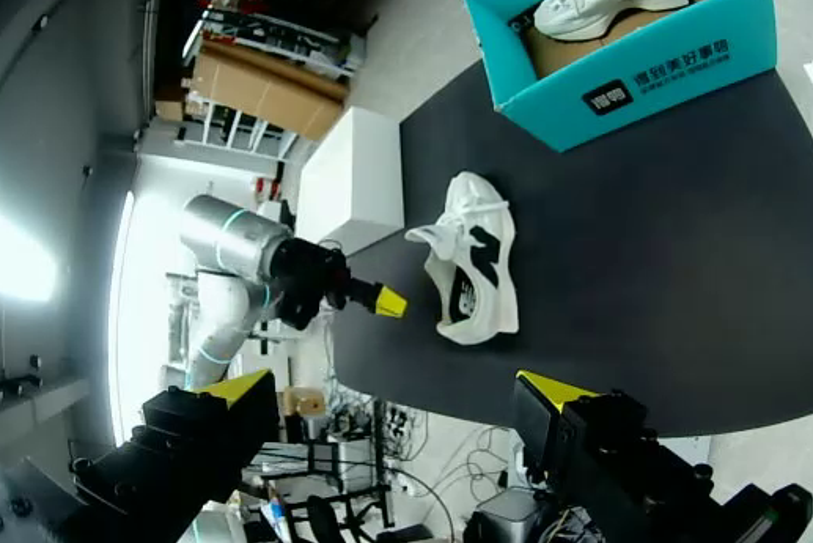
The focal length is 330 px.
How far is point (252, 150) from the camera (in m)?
4.690
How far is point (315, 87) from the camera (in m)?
3.209
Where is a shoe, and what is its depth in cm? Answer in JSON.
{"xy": [470, 274], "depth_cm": 46.9}
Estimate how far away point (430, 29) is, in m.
2.131
